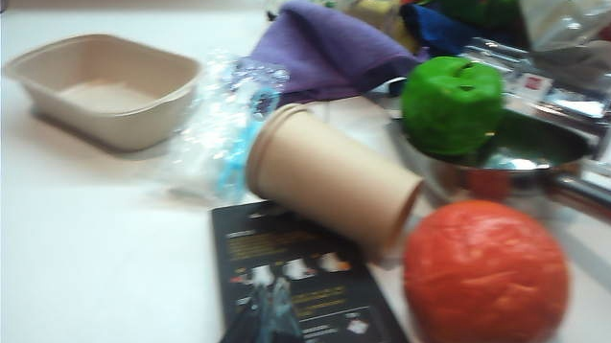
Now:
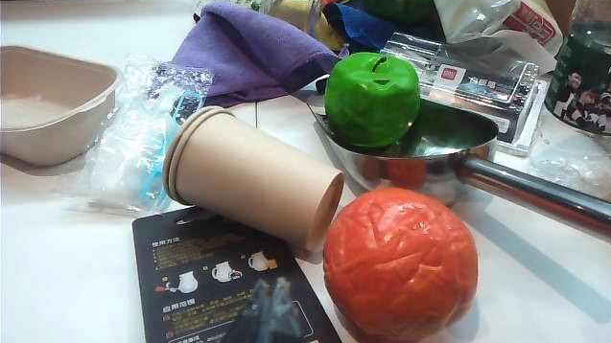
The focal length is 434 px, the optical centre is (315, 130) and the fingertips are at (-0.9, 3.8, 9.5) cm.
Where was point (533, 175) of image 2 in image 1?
out of view
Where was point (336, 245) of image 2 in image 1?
[419, 255]
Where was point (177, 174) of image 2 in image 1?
[260, 169]
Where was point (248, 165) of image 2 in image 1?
[329, 164]
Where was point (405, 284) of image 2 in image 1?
[494, 302]
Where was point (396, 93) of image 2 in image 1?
[481, 100]
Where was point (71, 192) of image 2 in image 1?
[153, 178]
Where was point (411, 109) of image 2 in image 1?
[493, 118]
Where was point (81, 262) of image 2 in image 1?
[160, 246]
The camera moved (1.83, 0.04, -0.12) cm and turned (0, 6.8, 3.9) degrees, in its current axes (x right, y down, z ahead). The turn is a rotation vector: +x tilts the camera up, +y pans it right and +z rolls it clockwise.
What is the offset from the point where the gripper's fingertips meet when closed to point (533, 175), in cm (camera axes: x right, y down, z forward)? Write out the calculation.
Match in image 1: out of view, so can't triangulate
Estimated depth ≈ 24.4 cm
Right of the camera = (x - centre x) * depth / focal length = (533 - 315) * 24.4 / 434 = 12.3 cm
Down from the camera = (y - centre y) * depth / focal length = (175 - 130) * 24.4 / 434 = 2.5 cm
From the fingertips = (right, down, depth) - fingertips = (12.3, 2.5, 24.4) - (-0.9, 3.8, 9.5) = (13.2, -1.3, 14.9) cm
Between the fingers? no
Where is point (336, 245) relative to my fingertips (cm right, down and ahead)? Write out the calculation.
Match in image 1: (419, 255)
Lens distortion: small
Without the rotation = (419, 255) rotated by (0, -6.8, -3.9) degrees = (374, 247)
Parallax in x = 374 - 336 = 38 px
Pixels from centre = 374 - 315 = 59 px
Depth = (focal length * move right - pixels from centre * move ahead) / parallax = (434 * 1.83 - 59 * (-0.12)) / 38 = (794.22 - (-7.08)) / 38 = 801.3 / 38 = 21.1 cm
Right of the camera = (x - centre x) * depth / focal length = (336 - 315) * 21.1 / 434 = 1.0 cm
Down from the camera = (y - centre y) * depth / focal length = (245 - 130) * 21.1 / 434 = 5.6 cm
From the fingertips = (right, down, depth) - fingertips = (1.0, 5.6, 21.1) - (-0.9, 3.8, 9.5) = (1.9, 1.8, 11.6) cm
Between the fingers? no
